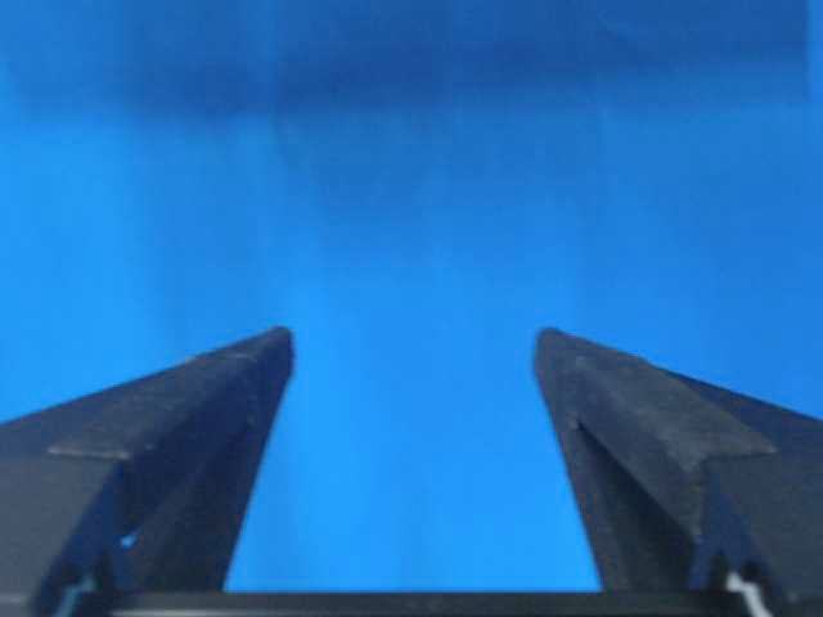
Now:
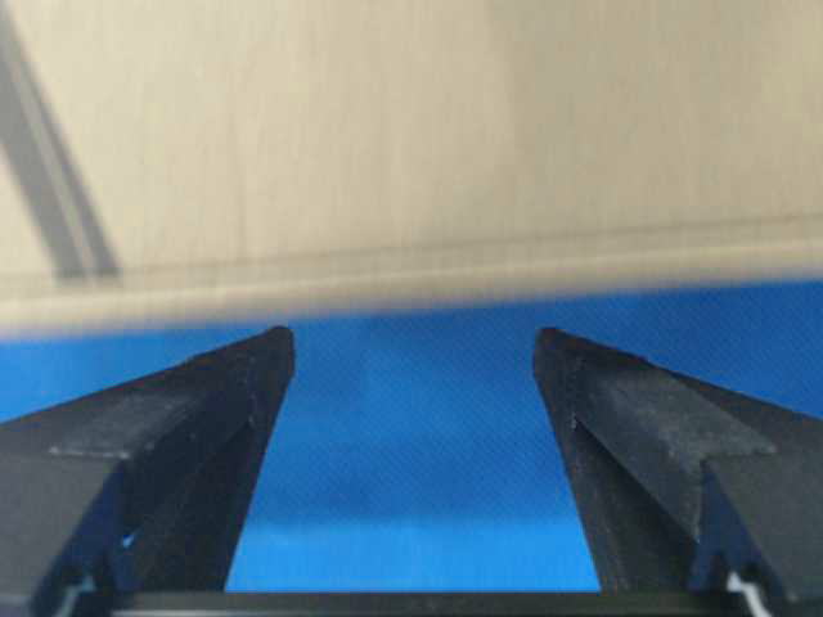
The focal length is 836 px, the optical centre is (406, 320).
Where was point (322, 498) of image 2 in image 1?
[308, 100]
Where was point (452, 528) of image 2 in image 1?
[417, 133]
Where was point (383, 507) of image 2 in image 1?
[360, 111]
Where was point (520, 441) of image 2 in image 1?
[474, 55]
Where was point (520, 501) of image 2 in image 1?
[474, 111]
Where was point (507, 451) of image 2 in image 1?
[463, 64]
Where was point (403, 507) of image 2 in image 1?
[376, 112]
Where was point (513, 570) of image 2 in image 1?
[470, 173]
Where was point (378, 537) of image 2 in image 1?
[356, 139]
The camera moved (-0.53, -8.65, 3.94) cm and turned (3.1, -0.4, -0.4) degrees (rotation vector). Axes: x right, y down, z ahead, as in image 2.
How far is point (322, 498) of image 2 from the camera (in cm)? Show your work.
Match in image 1: (308, 100)
Lens distortion: small
Corrected for the turn = (308, 100) rotated by (-3.1, 0.4, 0.4) degrees = (316, 147)
Disparity in y = 147 − 498 = -351 px
Pixels from centre = 147 − 320 = -173 px
Depth = (focal length × move down − pixels from centre × move ahead) ÷ disparity = (836 × (-8.65) − (-173) × 3.94) ÷ (-351) = (-7231.4 − (-681.62)) ÷ (-351) = -6549.78 ÷ (-351) = 18.7 cm
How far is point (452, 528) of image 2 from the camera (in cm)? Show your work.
Match in image 1: (417, 133)
Lens distortion: small
Corrected for the turn = (417, 133) rotated by (-3.1, 0.4, 0.4) degrees = (424, 180)
Disparity in y = 180 − 528 = -348 px
Pixels from centre = 180 − 320 = -140 px
Depth = (focal length × move down − pixels from centre × move ahead) ÷ disparity = (836 × (-8.65) − (-140) × 3.94) ÷ (-348) = (-7231.4 − (-551.6)) ÷ (-348) = -6679.8 ÷ (-348) = 19.2 cm
